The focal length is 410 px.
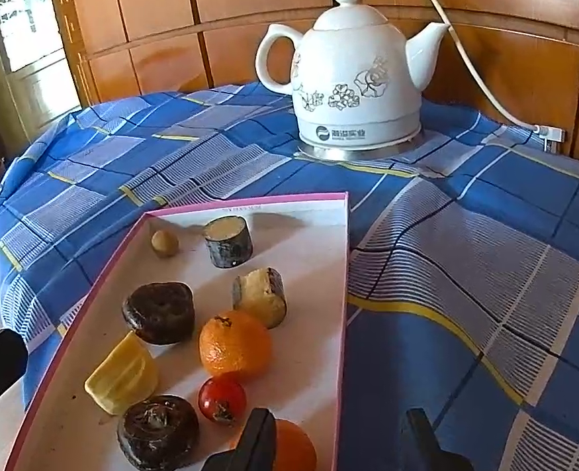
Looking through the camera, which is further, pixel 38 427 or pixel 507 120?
pixel 507 120

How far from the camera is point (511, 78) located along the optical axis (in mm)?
448

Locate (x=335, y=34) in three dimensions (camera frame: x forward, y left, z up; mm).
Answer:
(395, -42, 216)

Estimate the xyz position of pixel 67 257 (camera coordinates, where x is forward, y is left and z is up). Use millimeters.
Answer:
(393, 240, -13)

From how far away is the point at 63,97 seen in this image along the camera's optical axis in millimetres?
3752

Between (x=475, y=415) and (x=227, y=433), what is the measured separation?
125 millimetres

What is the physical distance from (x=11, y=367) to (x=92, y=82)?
1.54 m

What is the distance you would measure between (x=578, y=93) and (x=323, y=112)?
31.6cm

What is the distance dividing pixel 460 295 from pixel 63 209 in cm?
51.4

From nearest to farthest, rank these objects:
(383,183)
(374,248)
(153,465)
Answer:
(153,465) → (374,248) → (383,183)

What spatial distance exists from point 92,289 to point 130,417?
12.7 centimetres

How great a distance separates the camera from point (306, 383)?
21.4 centimetres

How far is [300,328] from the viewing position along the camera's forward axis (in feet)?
0.82

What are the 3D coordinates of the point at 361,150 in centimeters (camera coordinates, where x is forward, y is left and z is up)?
(43.8, -7.7, 9.5)

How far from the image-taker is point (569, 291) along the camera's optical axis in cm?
24.3

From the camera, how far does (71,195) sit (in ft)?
1.80

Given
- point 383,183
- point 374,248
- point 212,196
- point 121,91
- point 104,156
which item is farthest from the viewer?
point 121,91

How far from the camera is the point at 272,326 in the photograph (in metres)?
0.25

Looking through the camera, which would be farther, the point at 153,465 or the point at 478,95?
the point at 478,95

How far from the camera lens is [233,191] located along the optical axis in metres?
0.43

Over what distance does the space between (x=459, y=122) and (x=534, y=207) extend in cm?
23.0

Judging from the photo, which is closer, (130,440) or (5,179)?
(130,440)

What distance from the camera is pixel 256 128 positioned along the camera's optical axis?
0.55 m
